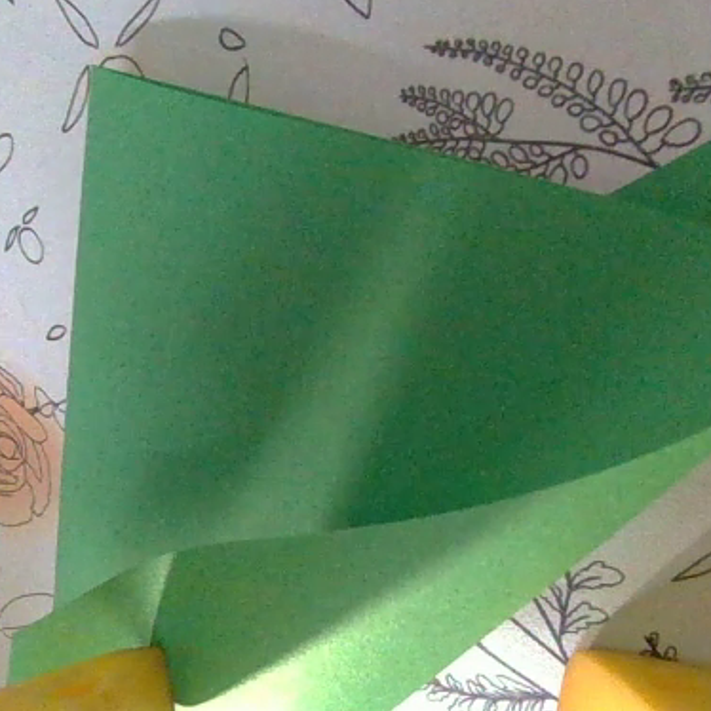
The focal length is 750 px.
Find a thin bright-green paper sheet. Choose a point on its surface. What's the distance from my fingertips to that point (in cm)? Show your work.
Where the fingertips would meet: at (378, 681), depth ≈ 9.3 cm
Thin bright-green paper sheet: at (386, 379), depth ≈ 8.6 cm
Ahead = object depth - fingertip depth = 8.6 - 9.3 = -0.7 cm
Right of the fingertips ≈ 0.1 cm
Down from the fingertips ≈ -3.8 cm
Straight-line distance = sqrt(ahead^2 + right^2 + down^2) = sqrt((-0.7)^2 + 0.1^2 + (-3.8)^2) = 3.9 cm
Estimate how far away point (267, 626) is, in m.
0.09
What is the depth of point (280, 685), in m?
0.10
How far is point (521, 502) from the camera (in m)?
0.08
